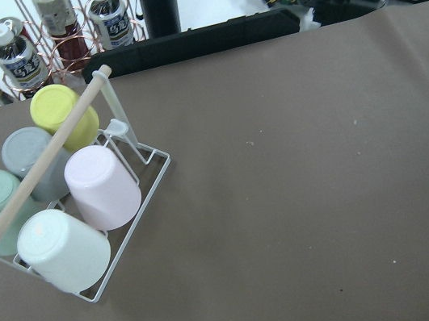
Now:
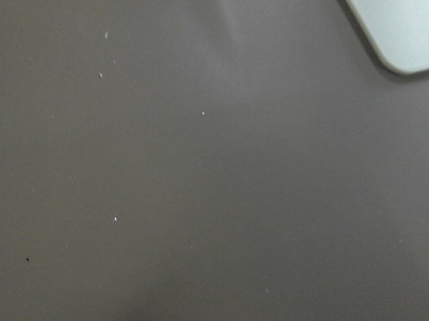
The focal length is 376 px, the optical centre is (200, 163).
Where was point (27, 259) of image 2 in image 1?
[341, 290]
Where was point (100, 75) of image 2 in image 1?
[360, 153]
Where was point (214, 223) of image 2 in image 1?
out of view
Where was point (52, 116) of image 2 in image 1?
[335, 186]
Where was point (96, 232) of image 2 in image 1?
[386, 269]
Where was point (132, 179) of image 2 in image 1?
[402, 230]
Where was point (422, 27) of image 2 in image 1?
out of view
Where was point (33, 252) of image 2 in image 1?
[347, 282]
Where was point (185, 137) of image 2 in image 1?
out of view
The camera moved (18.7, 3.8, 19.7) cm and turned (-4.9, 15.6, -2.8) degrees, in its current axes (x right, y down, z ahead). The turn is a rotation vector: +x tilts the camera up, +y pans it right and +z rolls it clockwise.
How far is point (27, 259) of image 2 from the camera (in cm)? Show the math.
Match in image 1: (341, 290)
Lens distortion: small
With the camera's turn undone = (341, 290) rotated by (4.9, -15.6, 2.8) degrees = (226, 253)
Parallax in x = 226 − 27 = 199 px
Pixels from centre = 226 − 200 = 26 px
Depth = (focal length × move right − pixels from centre × move ahead) ÷ parallax = (376 × 18.7 − 26 × 19.7) ÷ 199 = (7031.2 − 512.2) ÷ 199 = 6519 ÷ 199 = 32.8 cm
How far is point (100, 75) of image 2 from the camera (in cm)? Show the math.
Match in image 1: (360, 153)
Lens distortion: small
With the camera's turn undone = (360, 153) rotated by (4.9, -15.6, 2.8) degrees = (251, 127)
Parallax in x = 251 − 100 = 151 px
Pixels from centre = 251 − 200 = 51 px
Depth = (focal length × move right − pixels from centre × move ahead) ÷ parallax = (376 × 18.7 − 51 × 19.7) ÷ 151 = (7031.2 − 1004.7) ÷ 151 = 6026.5 ÷ 151 = 39.9 cm
